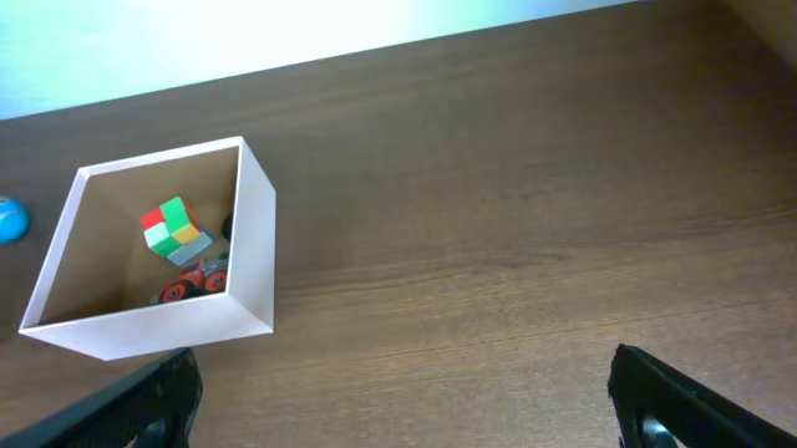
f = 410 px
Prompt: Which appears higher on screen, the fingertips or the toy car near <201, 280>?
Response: The toy car near <201, 280>

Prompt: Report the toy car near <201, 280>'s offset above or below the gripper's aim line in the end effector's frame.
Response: Down by 15.2 centimetres

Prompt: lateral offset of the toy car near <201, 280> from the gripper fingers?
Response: Left by 19.8 centimetres

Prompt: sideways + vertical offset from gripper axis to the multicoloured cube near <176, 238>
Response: Left by 24.6 centimetres; down by 13.1 centimetres

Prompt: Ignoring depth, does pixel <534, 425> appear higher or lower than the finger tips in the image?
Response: Lower

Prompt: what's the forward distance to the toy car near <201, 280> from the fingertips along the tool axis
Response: Approx. 27.3 centimetres

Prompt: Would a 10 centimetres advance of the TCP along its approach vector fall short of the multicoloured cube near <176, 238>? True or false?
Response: True

